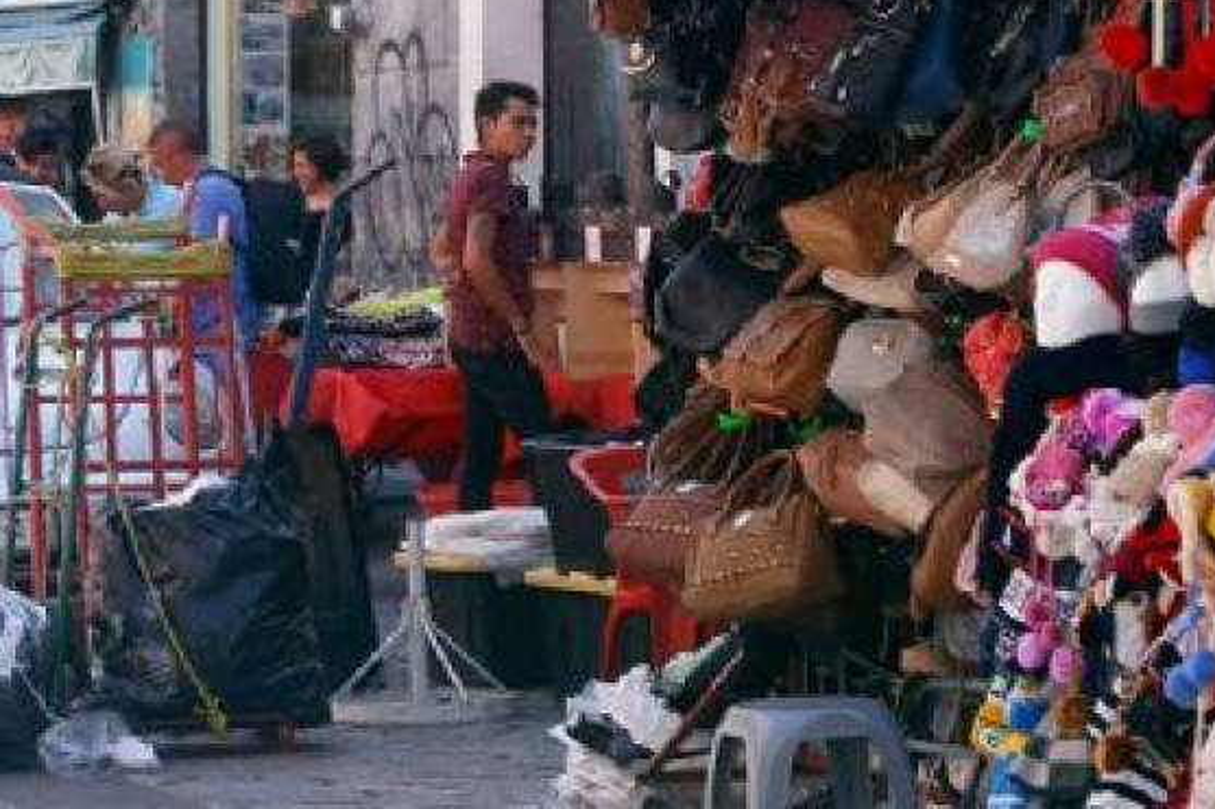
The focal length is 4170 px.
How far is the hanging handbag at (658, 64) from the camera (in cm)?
1004.7
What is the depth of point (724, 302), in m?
9.70
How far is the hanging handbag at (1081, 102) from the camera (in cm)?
828.1
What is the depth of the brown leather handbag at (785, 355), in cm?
919.5
